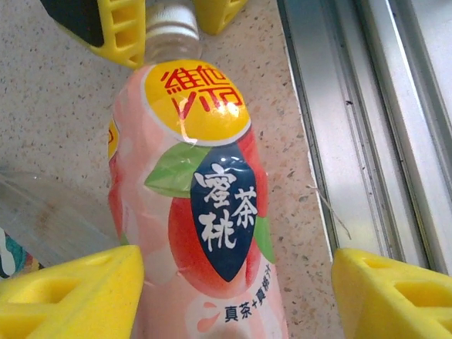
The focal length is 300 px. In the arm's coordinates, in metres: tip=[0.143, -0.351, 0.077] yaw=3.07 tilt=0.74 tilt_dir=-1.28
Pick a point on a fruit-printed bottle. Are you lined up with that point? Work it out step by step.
Fruit-printed bottle: at (188, 196)
Where the gripper would land, going straight down: (238, 262)
Error right in the picture ~ -0.013 m
Error up in the picture ~ 0.020 m
Picture right, in the arm's axes = (cos(yaw), sin(yaw)) = (cos(3.07), sin(3.07)) = (-0.997, 0.072)
Picture up, in the arm's axes = (-sin(yaw), cos(yaw)) = (-0.072, -0.997)
Move = error right * picture right + error up * picture up = -0.013 * (-0.997, 0.072) + 0.020 * (-0.072, -0.997) = (0.012, -0.021) m
Target = tip + move = (0.143, -0.351) + (0.012, -0.021) = (0.155, -0.372) m
Distance to move = sqrt(0.012**2 + (-0.021)**2) = 0.024 m
Lined up (within 0.02 m)? 0.024 >= 0.02, so no
